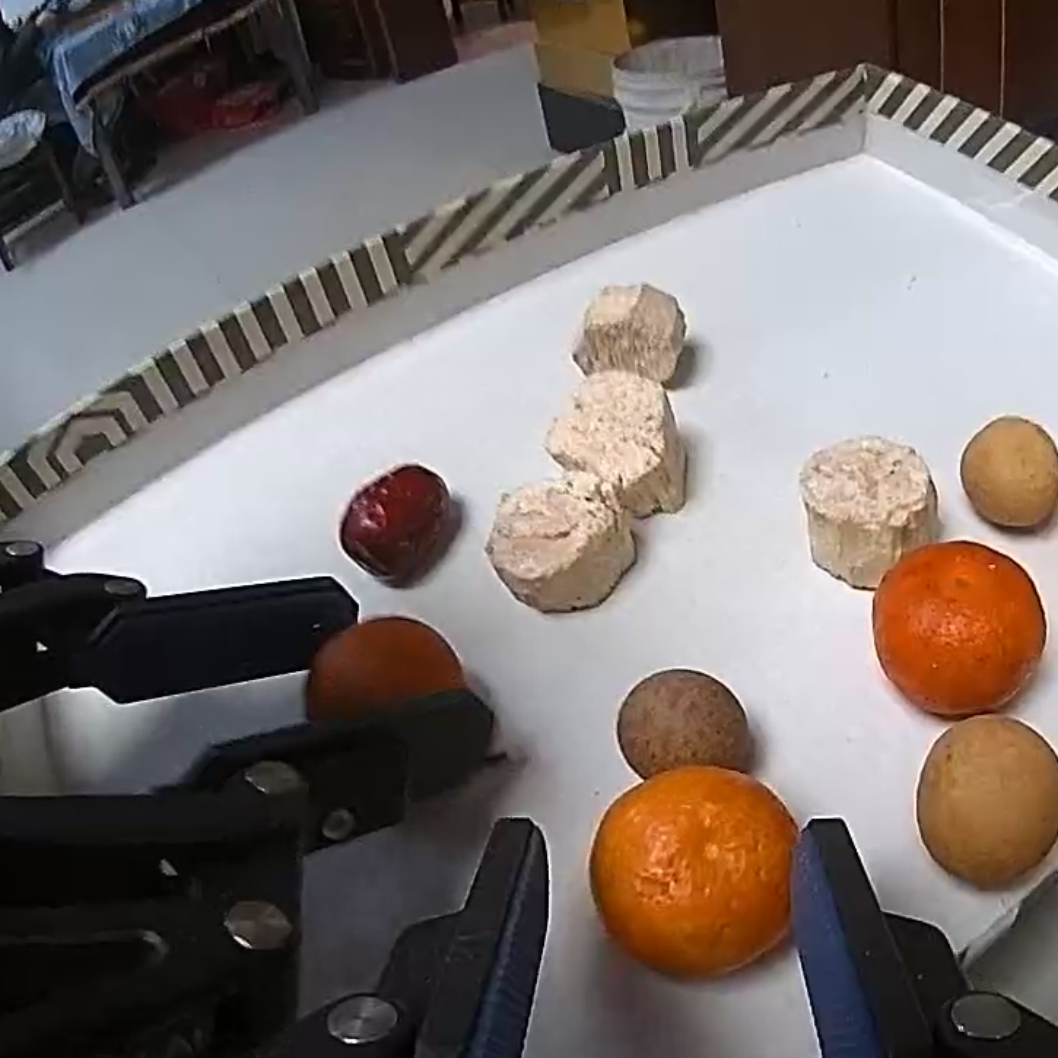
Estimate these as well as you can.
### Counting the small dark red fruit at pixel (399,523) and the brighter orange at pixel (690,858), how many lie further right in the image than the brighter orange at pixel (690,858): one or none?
None.

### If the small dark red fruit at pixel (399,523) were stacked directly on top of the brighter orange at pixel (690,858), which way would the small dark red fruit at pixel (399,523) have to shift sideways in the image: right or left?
Right.

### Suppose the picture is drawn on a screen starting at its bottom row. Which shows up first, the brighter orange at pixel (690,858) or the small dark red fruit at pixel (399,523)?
The brighter orange.

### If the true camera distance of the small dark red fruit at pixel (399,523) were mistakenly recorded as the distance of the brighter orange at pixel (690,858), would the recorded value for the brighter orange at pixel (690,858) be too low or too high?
Too high.

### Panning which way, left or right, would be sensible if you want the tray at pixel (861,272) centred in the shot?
Right.

